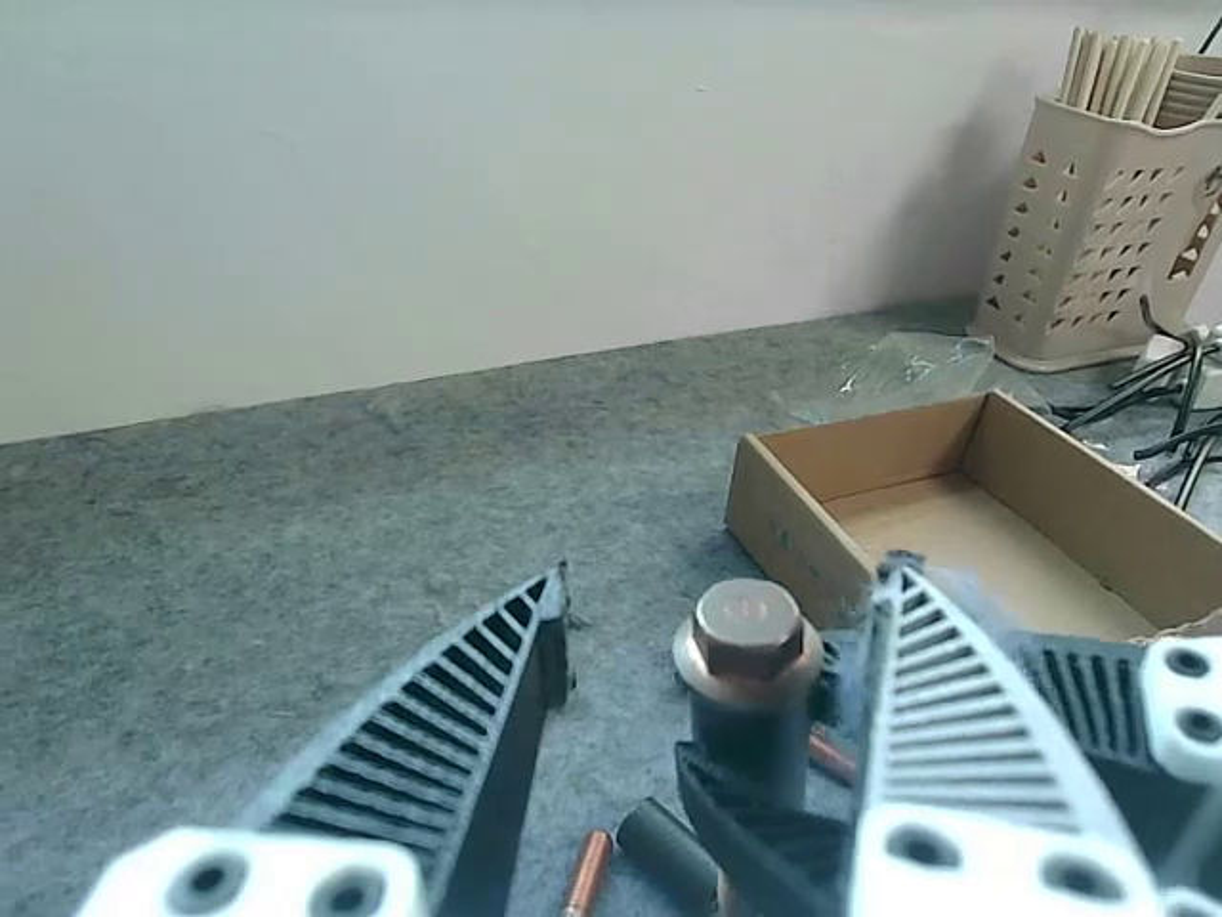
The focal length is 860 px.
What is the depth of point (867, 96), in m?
0.532
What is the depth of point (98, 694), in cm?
30.7
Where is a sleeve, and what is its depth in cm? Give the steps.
Position in the image: (747, 736)
Edges: (731, 770), (757, 579)
Size in pixels = sqrt((757 - 731)^2 + (770 - 579)^2) = 193 px
Physical size ≈ 2.8 cm
Depth = focal length * physical size / size in pixels = 860 * 2.8 / 193 = 12.5 cm
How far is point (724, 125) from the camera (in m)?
0.503
